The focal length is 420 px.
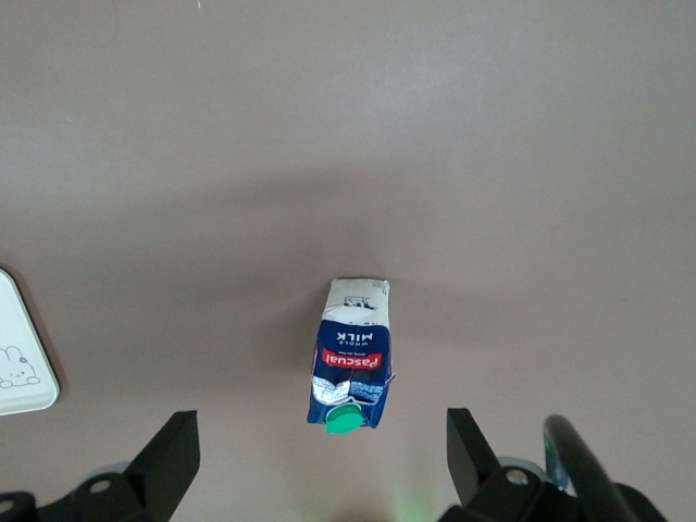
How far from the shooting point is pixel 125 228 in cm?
53.0

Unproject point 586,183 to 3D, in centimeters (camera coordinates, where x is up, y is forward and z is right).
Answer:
(9.6, 50.2, 28.4)

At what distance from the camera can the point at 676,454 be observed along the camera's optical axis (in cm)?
61.9

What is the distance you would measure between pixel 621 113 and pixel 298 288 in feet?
1.431

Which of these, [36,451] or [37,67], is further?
[36,451]

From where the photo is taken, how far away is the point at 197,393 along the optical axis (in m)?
0.601

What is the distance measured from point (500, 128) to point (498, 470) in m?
0.450

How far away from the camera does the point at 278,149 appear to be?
19.57 inches

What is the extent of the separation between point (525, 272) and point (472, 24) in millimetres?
298

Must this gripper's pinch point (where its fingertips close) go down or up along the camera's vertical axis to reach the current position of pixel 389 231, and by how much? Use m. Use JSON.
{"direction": "up", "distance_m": 0.099}

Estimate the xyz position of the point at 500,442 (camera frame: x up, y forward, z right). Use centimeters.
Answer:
(-26.5, 61.8, 22.2)

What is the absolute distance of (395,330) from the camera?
566mm

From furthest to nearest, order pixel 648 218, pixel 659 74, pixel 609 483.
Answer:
pixel 648 218
pixel 659 74
pixel 609 483

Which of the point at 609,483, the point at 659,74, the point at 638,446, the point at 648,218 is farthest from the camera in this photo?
the point at 638,446

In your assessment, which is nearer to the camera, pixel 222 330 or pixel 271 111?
pixel 271 111

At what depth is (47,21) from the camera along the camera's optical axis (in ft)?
1.509

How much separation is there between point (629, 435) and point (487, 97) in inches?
20.72

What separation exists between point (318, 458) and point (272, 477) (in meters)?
0.082

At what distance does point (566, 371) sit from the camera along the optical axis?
580 millimetres

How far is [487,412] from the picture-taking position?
1.978ft

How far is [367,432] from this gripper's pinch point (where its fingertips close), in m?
0.493

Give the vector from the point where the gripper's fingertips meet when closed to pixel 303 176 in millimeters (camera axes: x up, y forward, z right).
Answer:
(163, 342, -45)

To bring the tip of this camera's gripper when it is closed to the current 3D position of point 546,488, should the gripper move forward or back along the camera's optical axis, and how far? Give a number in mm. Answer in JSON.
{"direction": "back", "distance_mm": 65}

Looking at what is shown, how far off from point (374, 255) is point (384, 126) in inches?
6.12

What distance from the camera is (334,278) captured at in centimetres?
54.5

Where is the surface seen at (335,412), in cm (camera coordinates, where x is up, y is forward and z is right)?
(-13.3, 37.2, -1.3)
